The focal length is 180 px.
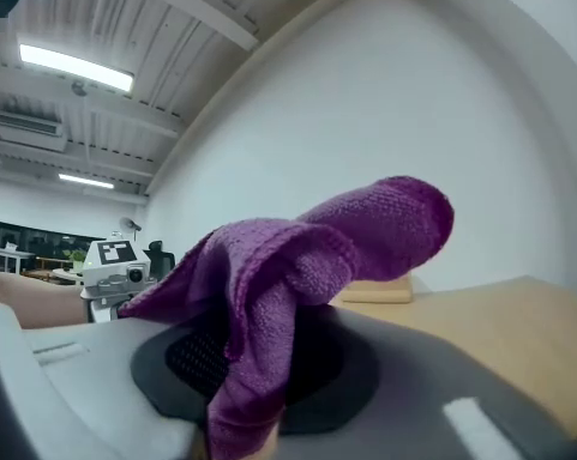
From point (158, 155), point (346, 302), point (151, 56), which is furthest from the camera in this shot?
point (158, 155)

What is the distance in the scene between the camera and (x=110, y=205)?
2.791 metres

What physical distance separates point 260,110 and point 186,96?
141.4cm

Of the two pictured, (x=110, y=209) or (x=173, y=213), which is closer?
(x=173, y=213)

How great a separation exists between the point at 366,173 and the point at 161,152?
357.2 centimetres

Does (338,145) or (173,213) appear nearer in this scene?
(338,145)

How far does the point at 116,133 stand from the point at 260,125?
2.788m

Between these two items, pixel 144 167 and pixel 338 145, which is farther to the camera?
pixel 144 167

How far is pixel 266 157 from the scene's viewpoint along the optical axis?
1.123 m

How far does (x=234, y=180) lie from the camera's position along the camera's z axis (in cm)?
133.0

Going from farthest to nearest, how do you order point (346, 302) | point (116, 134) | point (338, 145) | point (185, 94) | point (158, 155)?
point (158, 155)
point (116, 134)
point (185, 94)
point (338, 145)
point (346, 302)

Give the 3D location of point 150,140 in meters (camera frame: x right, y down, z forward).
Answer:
(-2.329, -1.495, 2.326)

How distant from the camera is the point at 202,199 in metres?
1.623

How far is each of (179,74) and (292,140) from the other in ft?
5.718

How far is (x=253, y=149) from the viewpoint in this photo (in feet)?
3.964

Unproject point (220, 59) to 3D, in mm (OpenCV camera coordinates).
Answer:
(-660, -1767, 1314)

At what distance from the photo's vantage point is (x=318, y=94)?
874 millimetres

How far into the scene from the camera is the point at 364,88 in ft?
2.318

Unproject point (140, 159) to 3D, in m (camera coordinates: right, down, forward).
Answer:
(-2.935, -1.362, 2.751)

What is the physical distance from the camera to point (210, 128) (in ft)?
5.362

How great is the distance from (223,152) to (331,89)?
40.94 inches

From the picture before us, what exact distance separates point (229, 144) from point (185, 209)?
96.4 centimetres

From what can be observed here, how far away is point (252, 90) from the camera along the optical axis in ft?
4.058
